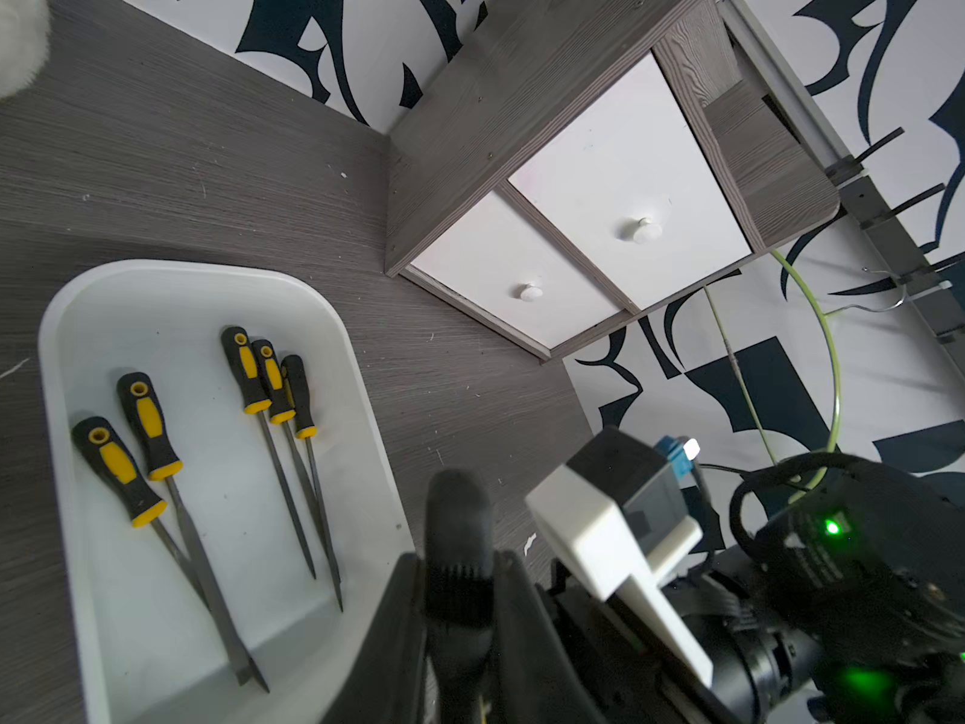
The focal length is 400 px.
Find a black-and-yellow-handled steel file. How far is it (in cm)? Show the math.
Pixel: (100, 446)
Endpoints: (82, 420), (153, 519)
Apparent size = sqrt((153 - 82)**2 + (519 - 420)**2) = 122 px
True size ~ 6.2 cm
Depth = focal length * true size / apparent size = 400 * 6.2 / 122 = 20.3 cm
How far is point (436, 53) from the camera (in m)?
0.551
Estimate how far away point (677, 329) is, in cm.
67.7
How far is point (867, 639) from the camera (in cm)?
15.4
